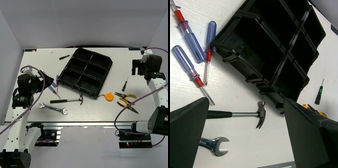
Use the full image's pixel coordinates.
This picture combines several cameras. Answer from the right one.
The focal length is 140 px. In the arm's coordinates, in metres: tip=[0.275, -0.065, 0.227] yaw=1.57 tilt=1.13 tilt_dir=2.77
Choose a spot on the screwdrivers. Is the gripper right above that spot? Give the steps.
Screwdrivers: at (190, 68)
Going straight down, the gripper lands at: (192, 101)
Gap right in the image ≈ -0.013 m
Gap up in the image ≈ 0.074 m
Image right, in the arm's axes = (cos(yaw), sin(yaw)) = (cos(1.57), sin(1.57)) = (0.001, 1.000)
Image up, in the arm's axes = (-sin(yaw), cos(yaw)) = (-1.000, 0.001)
Move = gap right × image right + gap up × image up = -0.013 × (0.001, 1.000) + 0.074 × (-1.000, 0.001) = (-0.074, -0.013) m
New position = tip + move = (0.275, -0.065) + (-0.074, -0.013) = (0.201, -0.078) m
Distance to move = √((-0.074)² + (-0.013)²) = 0.075 m
Lined up (within 0.02 m)? 0.075 ≥ 0.02, so no
